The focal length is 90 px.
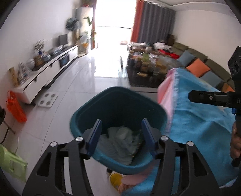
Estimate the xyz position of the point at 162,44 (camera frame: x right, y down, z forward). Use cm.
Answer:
(137.2, -175.6, 252.4)

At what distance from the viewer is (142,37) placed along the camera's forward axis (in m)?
3.011

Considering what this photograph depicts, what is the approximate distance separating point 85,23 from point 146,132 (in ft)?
11.497

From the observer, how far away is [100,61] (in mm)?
2308

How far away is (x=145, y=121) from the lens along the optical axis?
0.332 ft

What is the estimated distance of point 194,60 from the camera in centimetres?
154.0

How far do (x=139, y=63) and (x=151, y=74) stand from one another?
0.620 feet

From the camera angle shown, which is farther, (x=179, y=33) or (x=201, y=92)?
(x=179, y=33)

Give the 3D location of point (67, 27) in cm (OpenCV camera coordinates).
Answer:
(-161.2, -205.6, 179.5)

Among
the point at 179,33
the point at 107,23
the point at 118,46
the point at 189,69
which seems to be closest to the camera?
the point at 189,69

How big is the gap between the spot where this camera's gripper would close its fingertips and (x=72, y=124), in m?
0.101

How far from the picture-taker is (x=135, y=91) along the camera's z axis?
0.261 m

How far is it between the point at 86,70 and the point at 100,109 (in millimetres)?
1865

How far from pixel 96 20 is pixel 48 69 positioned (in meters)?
2.801

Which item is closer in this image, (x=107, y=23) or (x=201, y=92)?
(x=201, y=92)

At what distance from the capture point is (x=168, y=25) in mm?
2588

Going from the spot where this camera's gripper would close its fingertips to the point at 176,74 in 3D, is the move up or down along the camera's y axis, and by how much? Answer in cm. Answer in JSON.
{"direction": "up", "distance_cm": 11.6}

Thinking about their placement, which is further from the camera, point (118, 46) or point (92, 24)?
point (118, 46)

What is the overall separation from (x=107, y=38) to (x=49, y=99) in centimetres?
350.5

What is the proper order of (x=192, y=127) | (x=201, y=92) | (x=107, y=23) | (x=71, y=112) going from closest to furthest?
1. (x=201, y=92)
2. (x=192, y=127)
3. (x=71, y=112)
4. (x=107, y=23)

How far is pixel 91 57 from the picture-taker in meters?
2.565

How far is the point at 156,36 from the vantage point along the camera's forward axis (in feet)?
9.738

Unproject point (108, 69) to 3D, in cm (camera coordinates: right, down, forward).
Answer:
(-28.5, -60.2, 196.8)

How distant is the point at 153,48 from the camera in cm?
247.7

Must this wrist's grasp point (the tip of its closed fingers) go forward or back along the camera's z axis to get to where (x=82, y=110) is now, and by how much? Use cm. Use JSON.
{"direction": "forward", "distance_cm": 6.5}

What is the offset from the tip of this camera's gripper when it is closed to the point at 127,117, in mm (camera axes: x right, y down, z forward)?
(18, 32, 170)

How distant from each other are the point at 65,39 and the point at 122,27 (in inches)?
94.72
